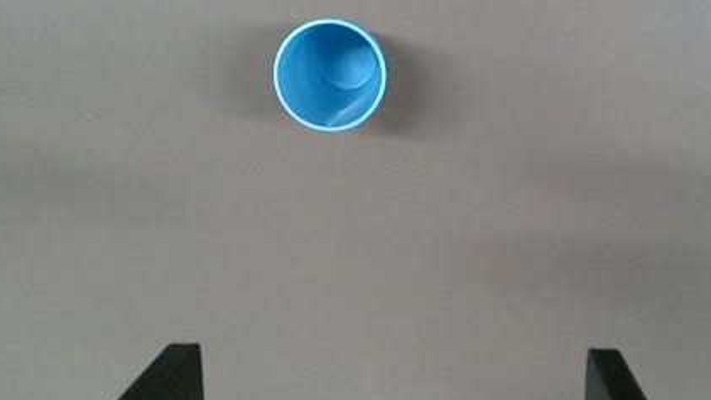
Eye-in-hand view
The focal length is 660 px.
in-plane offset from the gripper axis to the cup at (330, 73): 0.082 meters to the left; 0.057 meters up
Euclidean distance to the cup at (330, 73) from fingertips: 0.415 meters
